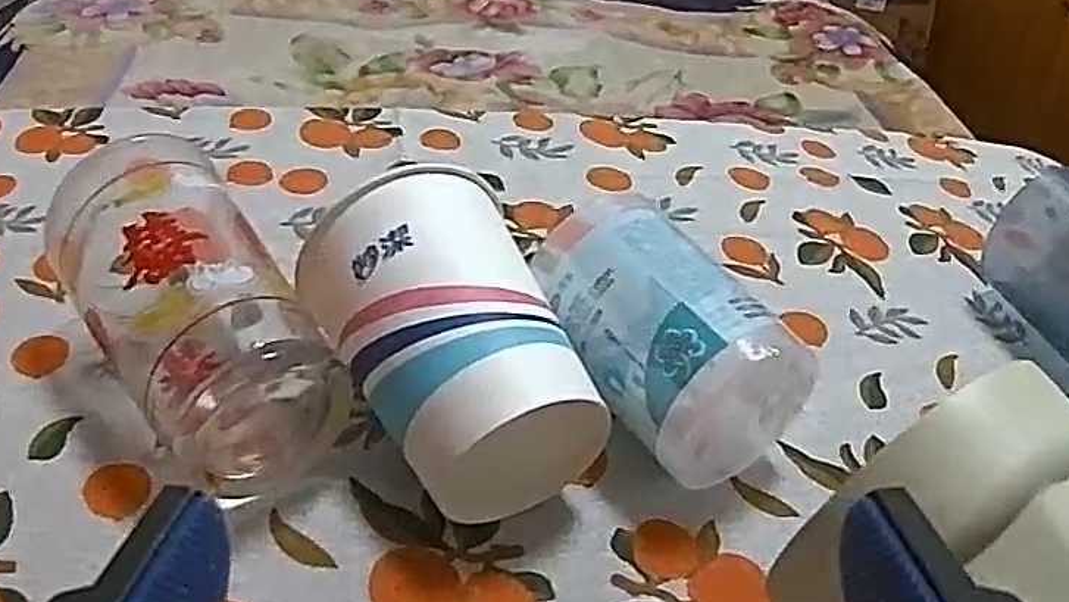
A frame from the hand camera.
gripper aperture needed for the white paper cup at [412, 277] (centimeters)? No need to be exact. Approximately 5 cm.
